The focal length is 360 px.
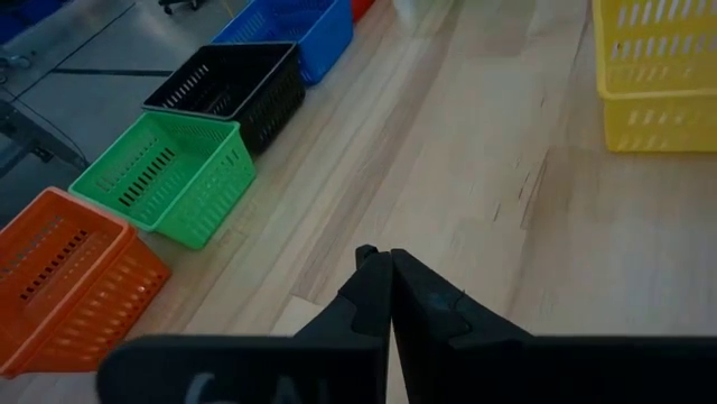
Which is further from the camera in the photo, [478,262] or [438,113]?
[438,113]

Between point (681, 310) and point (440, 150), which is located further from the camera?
point (440, 150)

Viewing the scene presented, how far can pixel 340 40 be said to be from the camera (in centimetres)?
42.6

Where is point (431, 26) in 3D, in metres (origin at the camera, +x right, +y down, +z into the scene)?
(0.082, -0.208, 0.417)

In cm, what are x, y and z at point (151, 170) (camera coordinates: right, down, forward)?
(-22.7, -3.9, 39.2)

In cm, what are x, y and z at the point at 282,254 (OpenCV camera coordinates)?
(-5.8, 3.6, 27.3)

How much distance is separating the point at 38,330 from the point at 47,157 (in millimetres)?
2971

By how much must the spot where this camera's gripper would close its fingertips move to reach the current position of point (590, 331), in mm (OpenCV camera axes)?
(108, 45, 75)

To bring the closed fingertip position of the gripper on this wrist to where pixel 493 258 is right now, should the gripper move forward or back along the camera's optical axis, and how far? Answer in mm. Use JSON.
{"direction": "forward", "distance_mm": 114}

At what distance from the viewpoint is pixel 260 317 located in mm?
246

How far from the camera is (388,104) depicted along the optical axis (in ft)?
1.15

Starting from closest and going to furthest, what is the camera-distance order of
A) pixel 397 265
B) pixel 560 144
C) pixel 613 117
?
pixel 397 265, pixel 613 117, pixel 560 144

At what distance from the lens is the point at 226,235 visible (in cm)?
30.6

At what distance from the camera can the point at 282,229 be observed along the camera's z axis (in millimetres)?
288

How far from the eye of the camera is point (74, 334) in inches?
9.61

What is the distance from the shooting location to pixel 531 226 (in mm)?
229

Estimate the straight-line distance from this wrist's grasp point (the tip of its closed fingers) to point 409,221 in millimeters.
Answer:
151

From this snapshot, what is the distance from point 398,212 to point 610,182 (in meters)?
0.14

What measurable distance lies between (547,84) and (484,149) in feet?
0.29

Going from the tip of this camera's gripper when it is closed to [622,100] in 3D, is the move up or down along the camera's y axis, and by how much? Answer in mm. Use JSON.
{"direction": "up", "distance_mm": 79}

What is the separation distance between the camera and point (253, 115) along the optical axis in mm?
336

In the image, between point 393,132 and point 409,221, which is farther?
point 393,132

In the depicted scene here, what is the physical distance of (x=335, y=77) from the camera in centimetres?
41.2

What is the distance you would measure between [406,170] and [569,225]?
12.2 centimetres

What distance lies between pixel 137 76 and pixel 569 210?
3388mm

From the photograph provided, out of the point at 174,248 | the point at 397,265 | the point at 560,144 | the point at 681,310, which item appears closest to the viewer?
the point at 397,265

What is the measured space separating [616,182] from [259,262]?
0.25m
